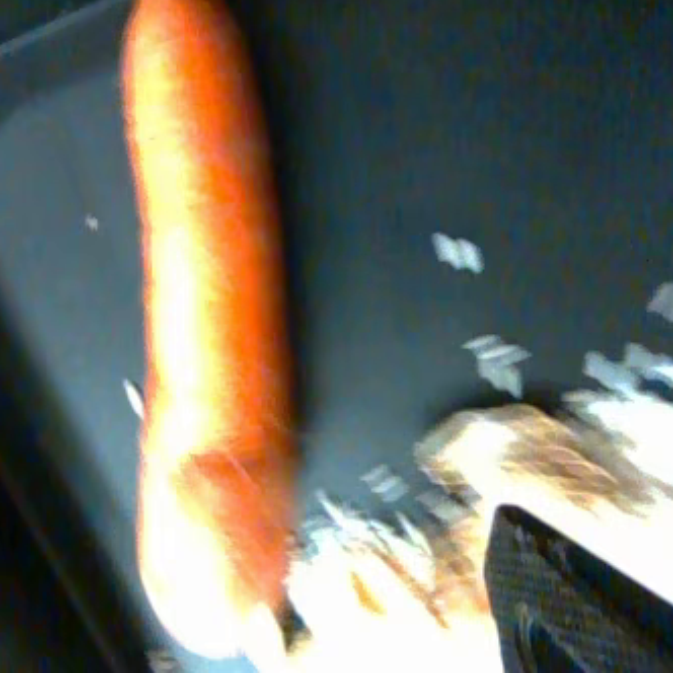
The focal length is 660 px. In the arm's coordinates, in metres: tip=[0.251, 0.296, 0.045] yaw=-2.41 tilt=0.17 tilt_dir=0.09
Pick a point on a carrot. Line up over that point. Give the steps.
Carrot: pixel (215, 483)
Where the gripper would land: (264, 411)
Gap right in the image ≈ -0.008 m
Gap up in the image ≈ -0.014 m
Image right, in the arm's axes = (cos(yaw), sin(yaw)) = (cos(-2.41), sin(-2.41)) = (-0.744, -0.668)
Image up, in the arm's axes = (-sin(yaw), cos(yaw)) = (0.668, -0.744)
Move = gap right × image right + gap up × image up = -0.008 × (-0.744, -0.668) + (-0.014) × (0.668, -0.744) = (-0.003, 0.016) m
Target = tip + move = (0.251, 0.296) + (-0.003, 0.016) = (0.248, 0.312) m
Distance to move = √((-0.003)² + 0.016²) = 0.016 m
Lined up before the move (within 0.02 m)? 0.016 < 0.02, so yes
